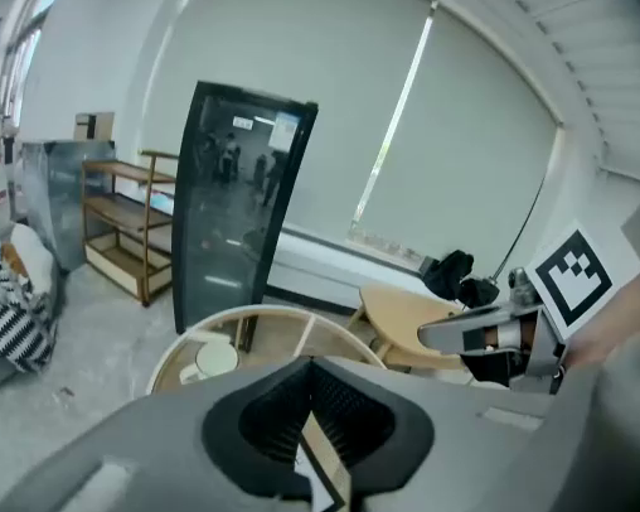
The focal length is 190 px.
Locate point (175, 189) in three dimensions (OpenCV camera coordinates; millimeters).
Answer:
(-460, -220, 502)

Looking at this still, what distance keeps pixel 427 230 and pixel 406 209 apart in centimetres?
26.3

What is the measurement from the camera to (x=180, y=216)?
21.27 inches

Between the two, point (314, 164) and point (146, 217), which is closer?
point (146, 217)

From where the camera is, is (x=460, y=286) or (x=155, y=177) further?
(x=460, y=286)

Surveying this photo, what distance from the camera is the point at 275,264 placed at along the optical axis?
1.21m

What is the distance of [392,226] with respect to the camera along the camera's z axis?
4.505ft

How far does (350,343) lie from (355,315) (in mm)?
471

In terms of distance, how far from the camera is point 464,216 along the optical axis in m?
1.37

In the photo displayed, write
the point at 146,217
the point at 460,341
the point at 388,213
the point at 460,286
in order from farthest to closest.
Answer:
the point at 460,286, the point at 388,213, the point at 146,217, the point at 460,341

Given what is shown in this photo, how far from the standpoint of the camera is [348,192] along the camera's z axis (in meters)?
1.26

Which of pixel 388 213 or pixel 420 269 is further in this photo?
pixel 420 269

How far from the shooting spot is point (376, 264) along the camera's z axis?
1559 millimetres

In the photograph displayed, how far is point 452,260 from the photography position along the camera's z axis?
1424 millimetres

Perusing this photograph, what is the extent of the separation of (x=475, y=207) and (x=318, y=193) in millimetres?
1311

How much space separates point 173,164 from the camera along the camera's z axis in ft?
3.50

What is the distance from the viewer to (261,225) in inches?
23.81

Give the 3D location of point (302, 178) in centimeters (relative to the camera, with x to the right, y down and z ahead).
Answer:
(-10.7, -51.0, 120.1)

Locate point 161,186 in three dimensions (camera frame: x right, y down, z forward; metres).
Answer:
(-1.209, -0.560, 1.154)

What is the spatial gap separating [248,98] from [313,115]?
0.19m

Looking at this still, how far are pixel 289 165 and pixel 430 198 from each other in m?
1.20

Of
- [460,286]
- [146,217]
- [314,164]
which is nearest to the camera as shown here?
[146,217]

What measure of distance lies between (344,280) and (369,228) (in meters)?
0.42
